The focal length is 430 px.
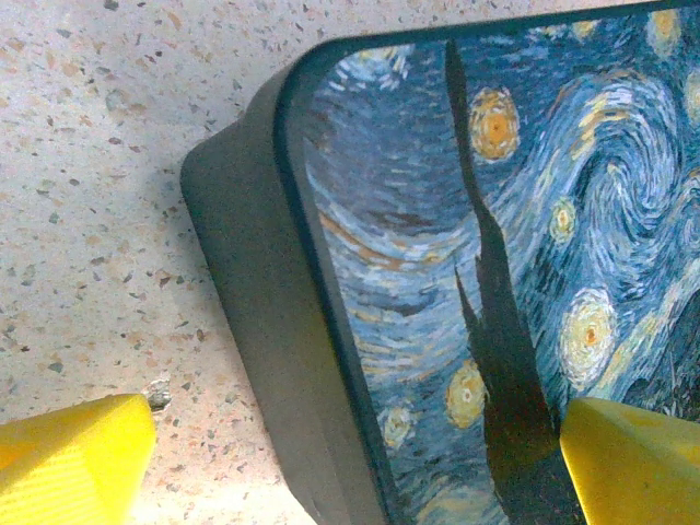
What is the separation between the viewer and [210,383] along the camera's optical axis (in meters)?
0.125

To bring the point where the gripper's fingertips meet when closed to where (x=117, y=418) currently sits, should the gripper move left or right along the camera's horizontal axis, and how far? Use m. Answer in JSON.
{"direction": "left", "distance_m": 0.046}

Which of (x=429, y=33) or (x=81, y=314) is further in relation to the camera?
(x=81, y=314)

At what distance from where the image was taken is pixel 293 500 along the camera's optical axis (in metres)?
0.143

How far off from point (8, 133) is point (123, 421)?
0.070 meters

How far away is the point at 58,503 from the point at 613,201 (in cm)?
12.0

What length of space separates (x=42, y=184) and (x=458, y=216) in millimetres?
96

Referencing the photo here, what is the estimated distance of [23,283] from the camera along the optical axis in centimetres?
9.9

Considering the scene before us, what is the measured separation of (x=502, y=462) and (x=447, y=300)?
37 mm

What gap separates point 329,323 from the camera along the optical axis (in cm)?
6.1

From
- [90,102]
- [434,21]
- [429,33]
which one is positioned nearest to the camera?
[429,33]

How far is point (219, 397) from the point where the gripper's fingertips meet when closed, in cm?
5.3

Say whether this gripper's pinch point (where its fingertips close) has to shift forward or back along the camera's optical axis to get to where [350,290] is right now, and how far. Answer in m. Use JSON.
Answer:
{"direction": "back", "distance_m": 0.032}

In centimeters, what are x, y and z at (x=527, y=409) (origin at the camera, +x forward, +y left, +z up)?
(8.4, -3.5, -2.9)

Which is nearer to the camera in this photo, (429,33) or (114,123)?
(429,33)

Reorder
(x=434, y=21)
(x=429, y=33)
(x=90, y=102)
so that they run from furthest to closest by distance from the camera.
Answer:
(x=434, y=21) > (x=90, y=102) > (x=429, y=33)

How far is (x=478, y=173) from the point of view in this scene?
0.072 metres

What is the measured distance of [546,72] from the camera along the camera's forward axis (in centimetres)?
7.8

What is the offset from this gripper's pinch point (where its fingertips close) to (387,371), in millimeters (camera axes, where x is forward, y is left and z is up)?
(-28, -5, 18)

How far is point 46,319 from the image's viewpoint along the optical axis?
0.336 ft

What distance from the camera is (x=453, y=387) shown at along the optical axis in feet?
0.239

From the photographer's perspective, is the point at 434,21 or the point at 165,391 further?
the point at 434,21

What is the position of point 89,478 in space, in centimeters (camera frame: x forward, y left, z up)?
(7.3, 4.5, -3.8)

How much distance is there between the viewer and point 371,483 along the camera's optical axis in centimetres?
6.7

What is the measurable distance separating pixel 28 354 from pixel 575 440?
0.125 m

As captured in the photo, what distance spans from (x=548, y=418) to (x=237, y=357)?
0.086 meters

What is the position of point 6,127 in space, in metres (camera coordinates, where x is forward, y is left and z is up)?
(0.096, 0.078, 0.031)
